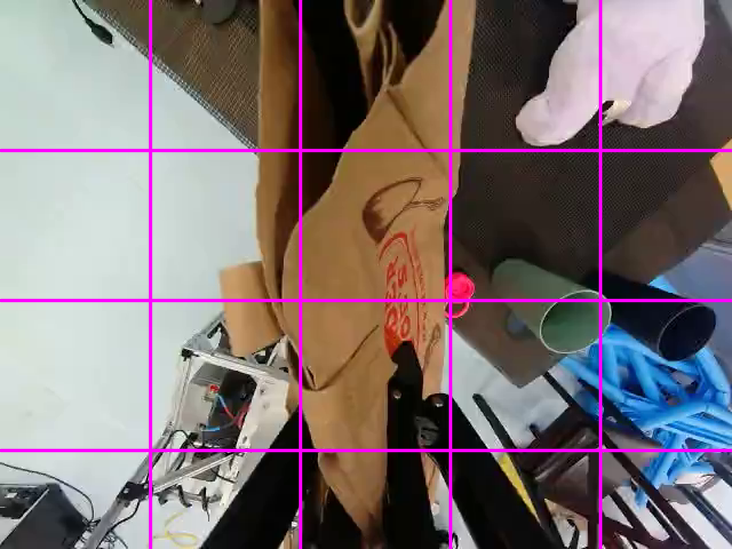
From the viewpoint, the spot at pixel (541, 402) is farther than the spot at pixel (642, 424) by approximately 29 cm.
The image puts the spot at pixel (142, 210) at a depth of 102 cm.
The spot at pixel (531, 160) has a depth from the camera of 43 cm.
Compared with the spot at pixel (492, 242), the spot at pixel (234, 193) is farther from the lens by 54 cm.
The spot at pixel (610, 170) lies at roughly 44 cm from the camera.
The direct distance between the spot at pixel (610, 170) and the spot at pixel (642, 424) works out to 141 cm.
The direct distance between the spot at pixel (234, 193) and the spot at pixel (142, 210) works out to 36 cm.
